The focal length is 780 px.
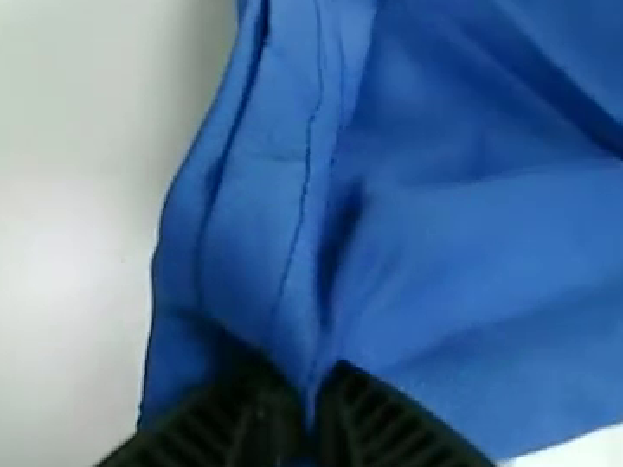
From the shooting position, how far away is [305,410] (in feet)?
0.418

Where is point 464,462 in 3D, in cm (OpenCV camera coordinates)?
(2.0, 3.0, 10.0)

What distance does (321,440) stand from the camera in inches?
4.88

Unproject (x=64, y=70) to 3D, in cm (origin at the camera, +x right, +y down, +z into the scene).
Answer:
(-6.8, -4.5, 22.1)

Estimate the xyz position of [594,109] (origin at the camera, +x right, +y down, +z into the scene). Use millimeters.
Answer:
(70, -30, 192)

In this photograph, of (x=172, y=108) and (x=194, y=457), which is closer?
(x=194, y=457)

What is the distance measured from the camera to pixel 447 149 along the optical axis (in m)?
0.192

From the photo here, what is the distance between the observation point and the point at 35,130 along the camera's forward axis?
0.742 feet

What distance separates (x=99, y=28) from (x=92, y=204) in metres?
0.049

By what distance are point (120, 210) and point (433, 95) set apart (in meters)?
0.096

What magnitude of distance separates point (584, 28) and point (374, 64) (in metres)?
0.051

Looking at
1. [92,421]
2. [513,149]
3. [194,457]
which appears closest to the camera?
[194,457]

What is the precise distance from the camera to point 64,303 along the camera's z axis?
0.781 feet

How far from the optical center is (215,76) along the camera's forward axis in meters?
0.216

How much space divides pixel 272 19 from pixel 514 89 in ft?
0.239

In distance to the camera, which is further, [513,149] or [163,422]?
[513,149]

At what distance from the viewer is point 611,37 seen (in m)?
0.187

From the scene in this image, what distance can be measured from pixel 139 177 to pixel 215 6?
5.2 centimetres

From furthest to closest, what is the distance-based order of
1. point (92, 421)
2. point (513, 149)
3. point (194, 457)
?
point (92, 421) → point (513, 149) → point (194, 457)

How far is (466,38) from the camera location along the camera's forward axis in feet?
0.630

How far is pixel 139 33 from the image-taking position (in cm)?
21.6

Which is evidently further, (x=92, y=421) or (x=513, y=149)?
(x=92, y=421)

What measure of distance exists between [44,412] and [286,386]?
0.150 meters
